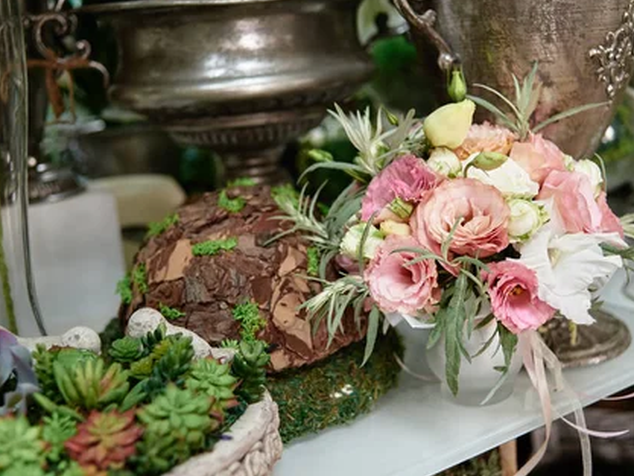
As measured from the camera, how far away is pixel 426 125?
71 centimetres

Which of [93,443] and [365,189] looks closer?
[93,443]

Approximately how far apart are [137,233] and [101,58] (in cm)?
33

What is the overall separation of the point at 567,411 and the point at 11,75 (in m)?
0.59

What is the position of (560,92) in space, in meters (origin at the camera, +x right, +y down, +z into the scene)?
(0.23, -0.14, 0.80)

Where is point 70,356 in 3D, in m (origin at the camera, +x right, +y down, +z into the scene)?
(-0.17, 0.08, 0.60)

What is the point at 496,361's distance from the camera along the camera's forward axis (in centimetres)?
77

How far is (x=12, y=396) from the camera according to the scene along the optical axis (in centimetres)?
56

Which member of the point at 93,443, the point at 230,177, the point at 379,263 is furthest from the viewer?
the point at 230,177

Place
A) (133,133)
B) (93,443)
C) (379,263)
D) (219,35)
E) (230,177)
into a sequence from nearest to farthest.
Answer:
(93,443) → (379,263) → (219,35) → (230,177) → (133,133)

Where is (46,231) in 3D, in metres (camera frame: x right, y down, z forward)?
(-0.33, -0.01, 1.04)

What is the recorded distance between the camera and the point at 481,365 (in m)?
0.76

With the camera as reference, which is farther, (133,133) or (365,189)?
(133,133)

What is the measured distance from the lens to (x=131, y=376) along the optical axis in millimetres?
620

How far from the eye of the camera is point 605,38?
79 cm

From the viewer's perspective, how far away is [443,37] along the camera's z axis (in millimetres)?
811

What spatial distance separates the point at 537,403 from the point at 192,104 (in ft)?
1.47

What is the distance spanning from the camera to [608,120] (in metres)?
0.86

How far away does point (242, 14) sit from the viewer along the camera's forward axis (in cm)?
86

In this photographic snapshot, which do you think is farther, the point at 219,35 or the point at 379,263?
the point at 219,35

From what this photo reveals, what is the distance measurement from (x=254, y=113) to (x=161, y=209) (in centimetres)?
44

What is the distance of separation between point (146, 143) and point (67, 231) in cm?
43

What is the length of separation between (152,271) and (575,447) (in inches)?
25.2
